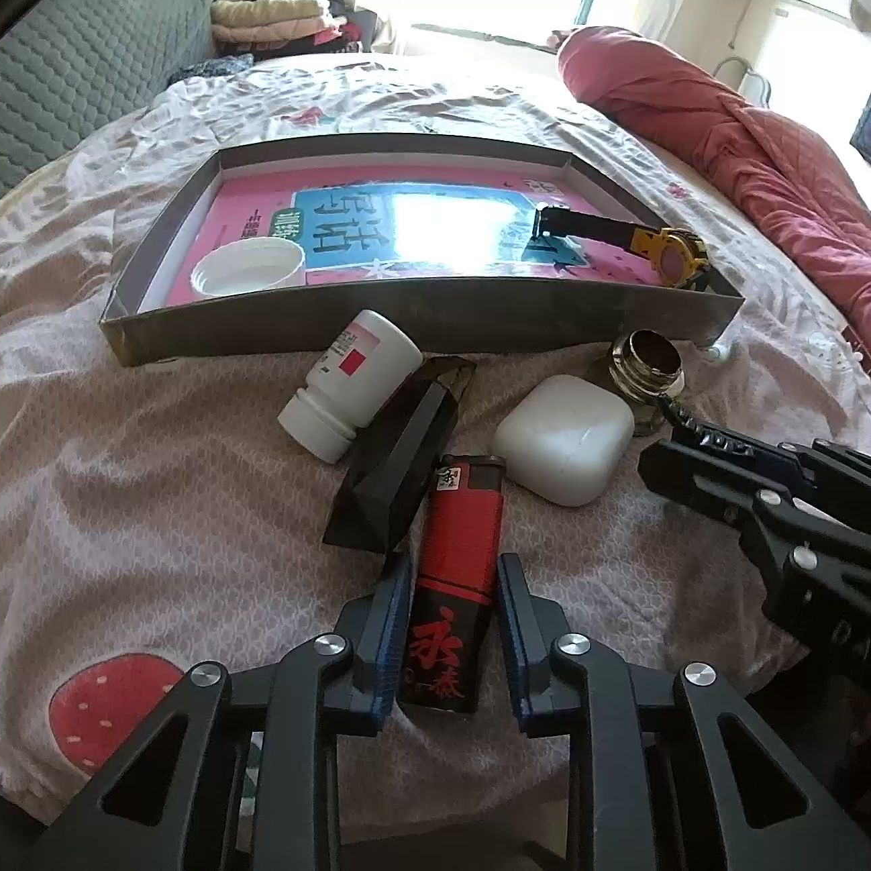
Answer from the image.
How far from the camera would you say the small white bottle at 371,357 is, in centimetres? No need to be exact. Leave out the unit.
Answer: 12
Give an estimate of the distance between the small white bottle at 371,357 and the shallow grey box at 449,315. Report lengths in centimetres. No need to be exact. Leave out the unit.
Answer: 4
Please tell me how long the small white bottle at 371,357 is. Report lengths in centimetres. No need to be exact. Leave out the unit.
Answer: 5
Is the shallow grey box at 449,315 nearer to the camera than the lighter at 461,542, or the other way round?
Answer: lighter
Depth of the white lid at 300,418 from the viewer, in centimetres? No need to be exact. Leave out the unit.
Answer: 12
